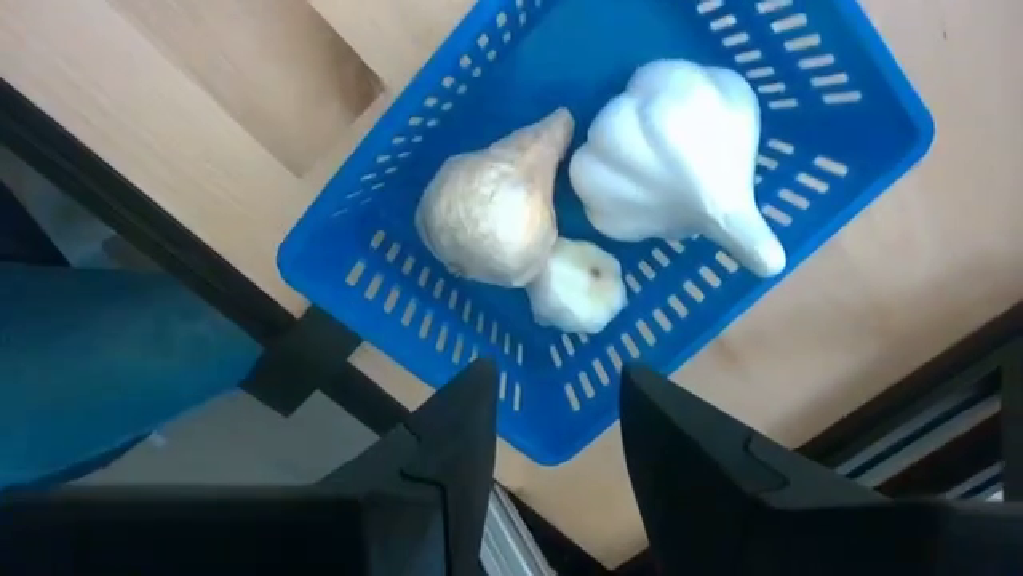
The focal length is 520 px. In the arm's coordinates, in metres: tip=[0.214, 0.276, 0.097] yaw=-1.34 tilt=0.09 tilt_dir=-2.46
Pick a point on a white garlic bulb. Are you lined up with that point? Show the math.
White garlic bulb: pixel (485, 213)
Spot straight below the gripper: (542, 270)
Gap right in the picture ≈ -0.017 m
Gap up in the picture ≈ 0.020 m
Picture right, in the arm's axes = (cos(yaw), sin(yaw)) = (cos(-1.34), sin(-1.34)) = (0.229, -0.973)
Picture up, in the arm's axes = (-sin(yaw), cos(yaw)) = (0.973, 0.229)
Move = gap right * picture right + gap up * picture up = -0.017 * (0.229, -0.973) + 0.020 * (0.973, 0.229) = (0.016, 0.021) m
New position = tip + move = (0.214, 0.276) + (0.016, 0.021) = (0.230, 0.297) m
Length of the move = sqrt(0.016^2 + 0.021^2) = 0.026 m
Lined up (within 0.02 m)? 0.026 >= 0.02, so no
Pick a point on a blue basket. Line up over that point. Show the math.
Blue basket: pixel (534, 56)
Spot straight below the gripper: (542, 270)
Gap right in the picture ≈ 0.000 m
Gap up in the picture ≈ 0.061 m
Picture right, in the arm's axes = (cos(yaw), sin(yaw)) = (cos(-1.34), sin(-1.34)) = (0.229, -0.973)
Picture up, in the arm's axes = (-sin(yaw), cos(yaw)) = (0.973, 0.229)
Move = gap right * picture right + gap up * picture up = 0.000 * (0.229, -0.973) + 0.061 * (0.973, 0.229) = (0.059, 0.014) m
New position = tip + move = (0.214, 0.276) + (0.059, 0.014) = (0.273, 0.290) m
Length of the move = sqrt(0.059^2 + 0.014^2) = 0.061 m
Lined up already (within 0.02 m)? 0.061 >= 0.02, so no
